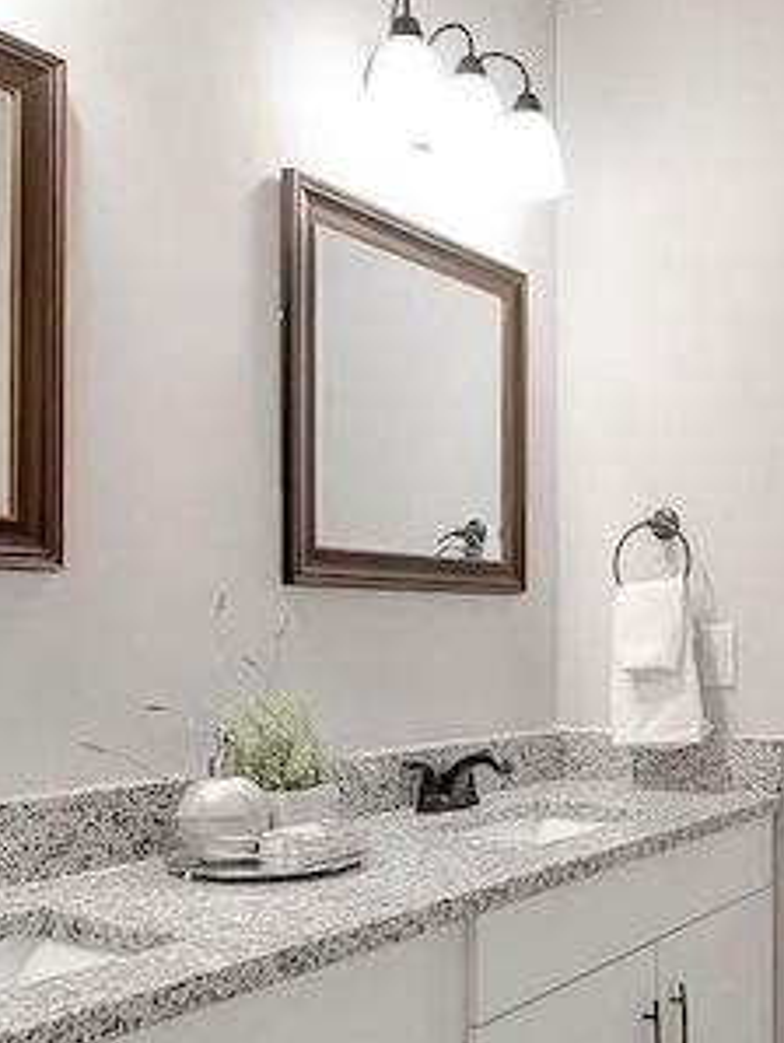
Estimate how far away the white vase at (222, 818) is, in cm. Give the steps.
Endpoints: (173, 818), (271, 818)
Real size ≈ 12.2 cm
Size in the image = 271 - 173 = 98 px
Focal length ≈ 1240 px
Depth = focal length * real size / size in the image = 1240 * 12.2 / 98 = 154.4 cm
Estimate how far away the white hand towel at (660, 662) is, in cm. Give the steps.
Endpoints: (647, 580), (662, 749)
Real size ≈ 32.5 cm
Size in the image = sqrt((662 - 647)^2 + (749 - 580)^2) = 170 px
Depth = focal length * real size / size in the image = 1240 * 32.5 / 170 = 237.1 cm
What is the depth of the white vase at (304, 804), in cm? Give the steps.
Endpoints: (270, 810), (341, 799)
Real size ≈ 9.4 cm
Size in the image = sqrt((341 - 270)^2 + (810 - 799)^2) = 72 px
Depth = focal length * real size / size in the image = 1240 * 9.4 / 72 = 161.9 cm
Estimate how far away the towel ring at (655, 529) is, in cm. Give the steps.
Endpoints: (612, 552), (694, 552)
Real size ≈ 16.3 cm
Size in the image = 694 - 612 = 82 px
Depth = focal length * real size / size in the image = 1240 * 16.3 / 82 = 246.5 cm
